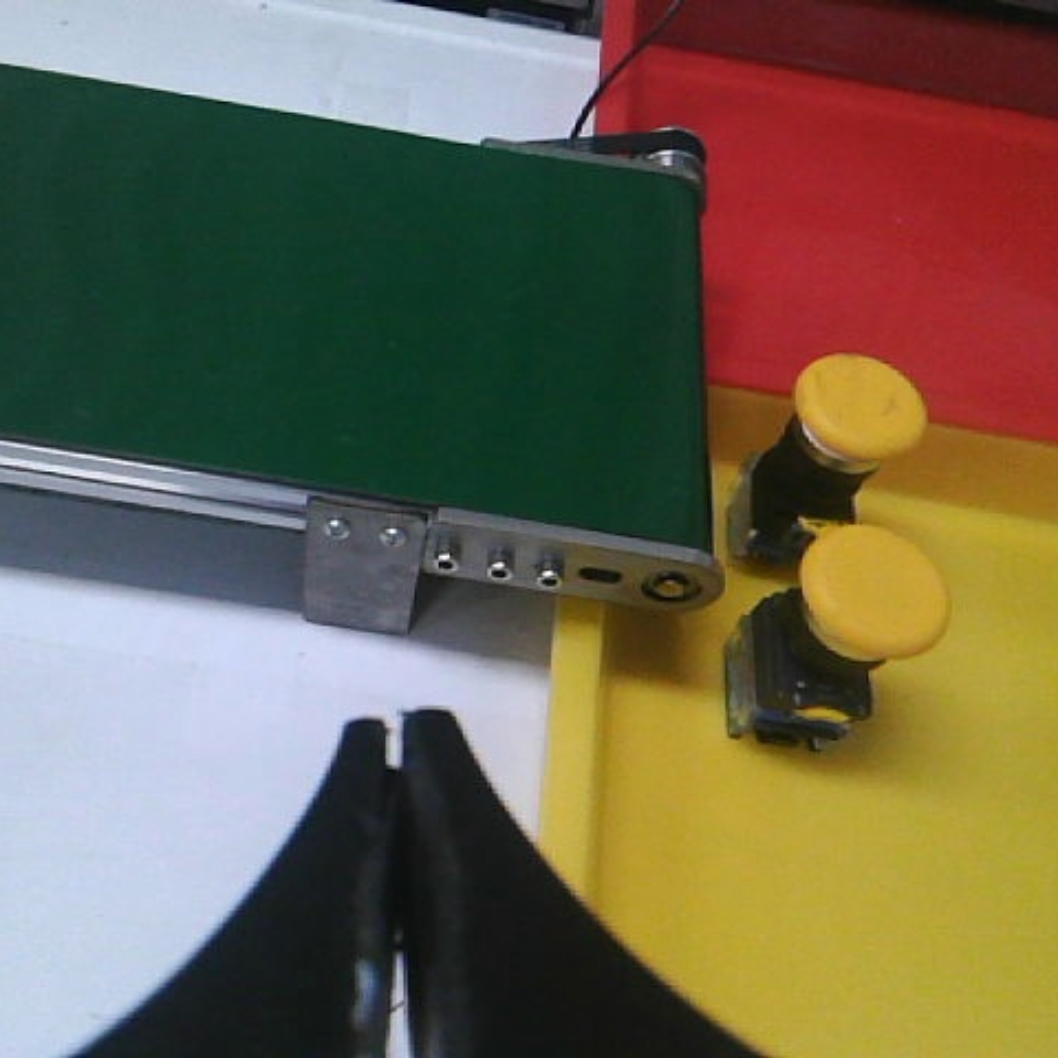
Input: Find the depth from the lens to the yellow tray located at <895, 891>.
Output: Somewhere near 12.3 in.
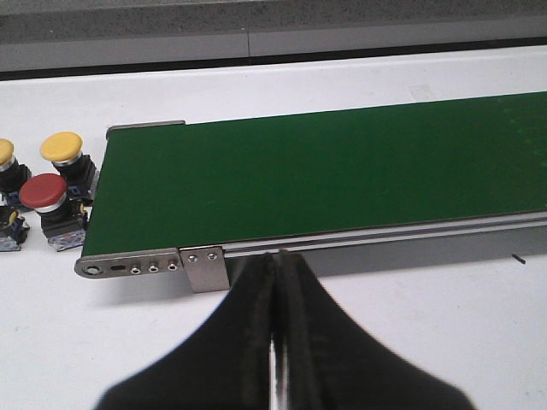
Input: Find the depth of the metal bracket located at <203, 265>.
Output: Somewhere near 13.7 in.
